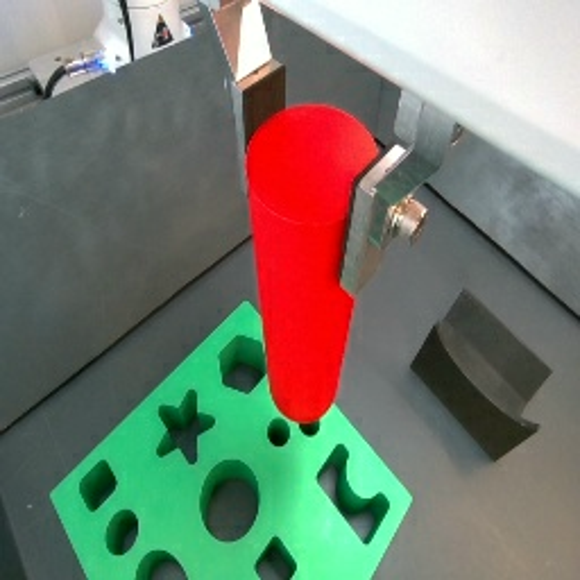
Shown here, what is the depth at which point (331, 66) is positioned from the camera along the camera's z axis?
0.54 m

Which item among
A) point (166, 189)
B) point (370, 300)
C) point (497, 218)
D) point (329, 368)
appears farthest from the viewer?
point (497, 218)

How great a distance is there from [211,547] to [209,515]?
53 millimetres

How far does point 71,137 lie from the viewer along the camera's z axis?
0.37 meters

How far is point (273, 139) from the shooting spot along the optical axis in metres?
0.14

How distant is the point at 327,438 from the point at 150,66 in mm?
363

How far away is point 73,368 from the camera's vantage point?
39.5 cm

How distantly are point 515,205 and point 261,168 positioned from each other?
494 millimetres

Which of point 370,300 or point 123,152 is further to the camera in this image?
point 370,300

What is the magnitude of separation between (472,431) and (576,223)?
24.6 cm

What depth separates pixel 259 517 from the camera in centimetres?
30.9

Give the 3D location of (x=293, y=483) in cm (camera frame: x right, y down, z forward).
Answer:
(0.9, 13.1, 32.4)

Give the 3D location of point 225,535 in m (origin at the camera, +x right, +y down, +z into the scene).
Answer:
(-0.056, 0.176, 0.341)

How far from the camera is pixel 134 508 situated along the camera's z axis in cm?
30.5

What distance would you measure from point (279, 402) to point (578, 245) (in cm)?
45.1

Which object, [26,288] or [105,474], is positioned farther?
[26,288]

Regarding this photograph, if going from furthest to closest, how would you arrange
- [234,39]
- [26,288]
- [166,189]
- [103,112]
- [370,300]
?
[370,300]
[166,189]
[103,112]
[26,288]
[234,39]

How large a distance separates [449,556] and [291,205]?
0.35 meters

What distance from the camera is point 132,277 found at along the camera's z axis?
1.379 ft

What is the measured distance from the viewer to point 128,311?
1.384 feet

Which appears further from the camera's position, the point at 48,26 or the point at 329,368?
the point at 48,26

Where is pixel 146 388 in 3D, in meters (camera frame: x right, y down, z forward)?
(-0.157, 0.083, 0.405)

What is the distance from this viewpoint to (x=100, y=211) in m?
0.40
